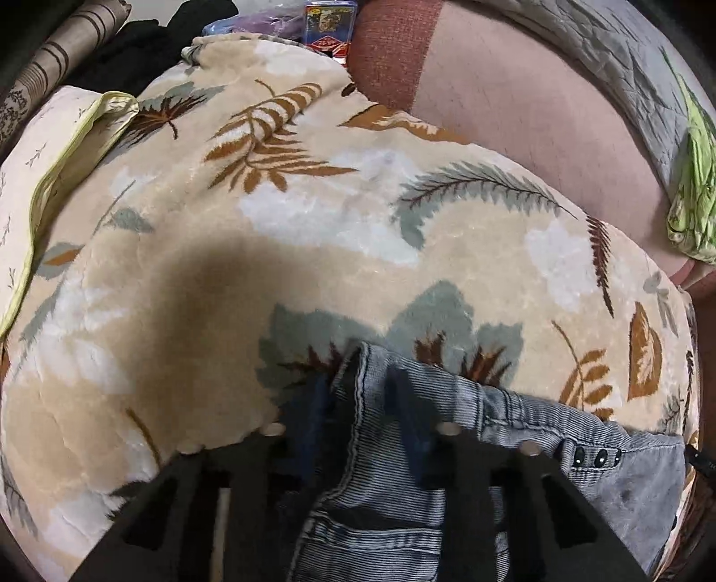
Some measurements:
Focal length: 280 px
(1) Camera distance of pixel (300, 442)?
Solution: 7.5 cm
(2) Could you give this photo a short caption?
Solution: Gripper above jeans on a leafy blanket
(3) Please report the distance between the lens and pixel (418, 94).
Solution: 25.1 cm
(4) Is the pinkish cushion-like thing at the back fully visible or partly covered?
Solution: Partly covered
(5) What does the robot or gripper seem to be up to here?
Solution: Handling a denim garment, perhaps folding it
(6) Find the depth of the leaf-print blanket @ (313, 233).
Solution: 15.3 cm
